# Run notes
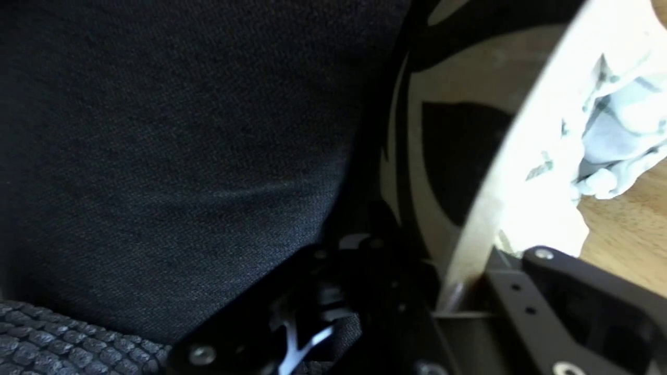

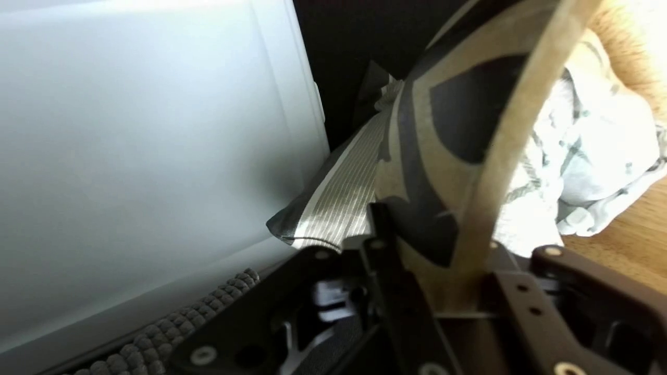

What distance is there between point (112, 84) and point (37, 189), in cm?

about 13.5cm

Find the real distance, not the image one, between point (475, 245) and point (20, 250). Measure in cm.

about 47.9cm

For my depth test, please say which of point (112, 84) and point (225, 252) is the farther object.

point (225, 252)

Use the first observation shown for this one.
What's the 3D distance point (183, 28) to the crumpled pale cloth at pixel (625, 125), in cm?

about 25.9cm

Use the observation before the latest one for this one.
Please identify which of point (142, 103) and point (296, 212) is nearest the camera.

point (142, 103)

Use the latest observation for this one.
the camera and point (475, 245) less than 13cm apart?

yes

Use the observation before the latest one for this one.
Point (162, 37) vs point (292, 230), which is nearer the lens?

point (162, 37)

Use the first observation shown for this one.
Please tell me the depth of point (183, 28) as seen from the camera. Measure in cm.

about 21.0cm

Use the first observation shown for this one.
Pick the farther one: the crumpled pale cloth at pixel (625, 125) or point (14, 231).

point (14, 231)

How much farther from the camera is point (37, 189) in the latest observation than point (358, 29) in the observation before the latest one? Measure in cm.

17.2cm

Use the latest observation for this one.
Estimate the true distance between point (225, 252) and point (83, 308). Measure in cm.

about 16.7cm

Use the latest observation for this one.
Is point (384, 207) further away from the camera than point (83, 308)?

no

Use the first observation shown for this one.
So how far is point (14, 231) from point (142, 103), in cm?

about 13.9cm

